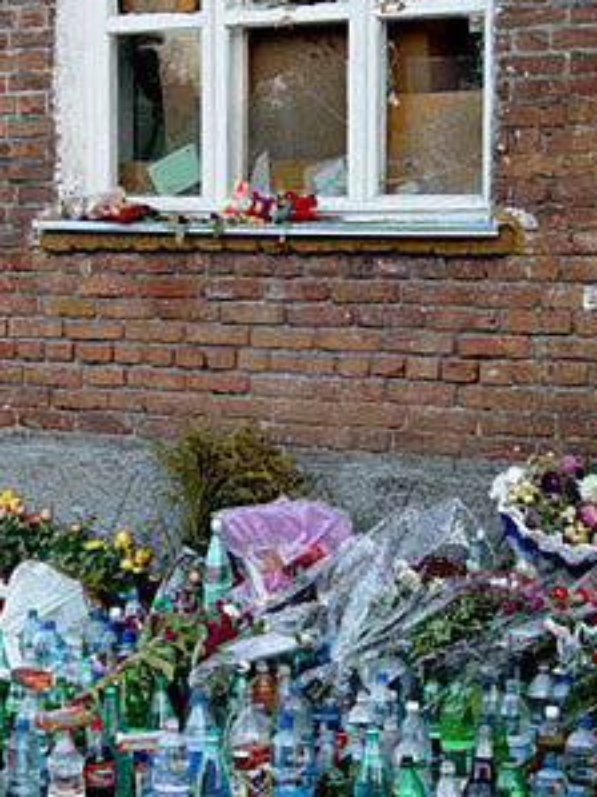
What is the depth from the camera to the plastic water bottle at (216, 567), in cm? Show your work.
Edges: (215, 515), (215, 606)
Actual size across the line of sight ≈ 35.9 cm
Size in the image = 606 - 515 = 91 px
Focal length ≈ 1770 px
Distance = focal length · actual size / size in the image = 1770 · 35.9 / 91 = 698.3 cm
